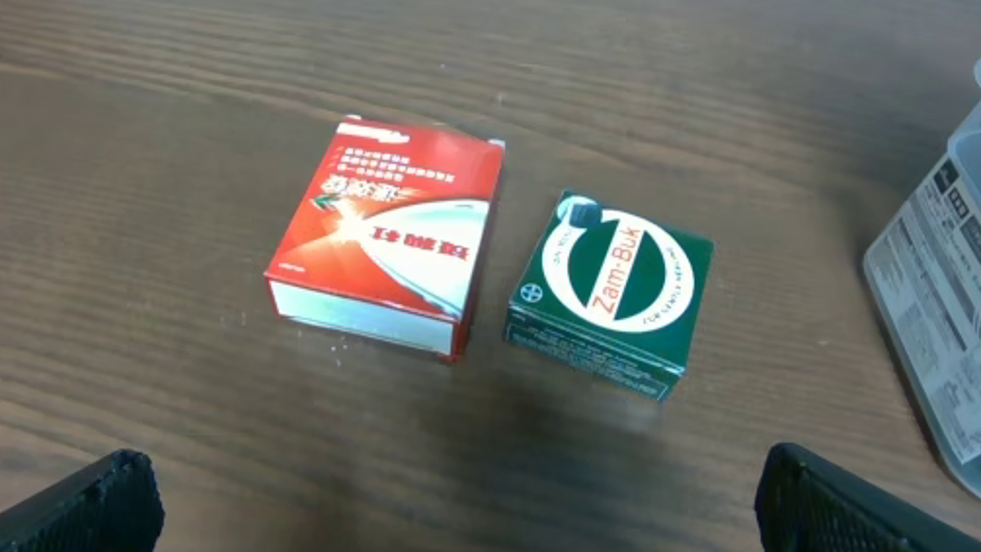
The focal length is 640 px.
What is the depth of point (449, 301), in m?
0.217
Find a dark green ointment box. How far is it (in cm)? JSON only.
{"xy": [609, 287], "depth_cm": 22.7}
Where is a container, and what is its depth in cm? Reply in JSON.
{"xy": [966, 256], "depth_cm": 20.6}
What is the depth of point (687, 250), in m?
0.236
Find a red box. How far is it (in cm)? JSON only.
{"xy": [375, 256], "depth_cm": 22.7}
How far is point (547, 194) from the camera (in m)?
0.290
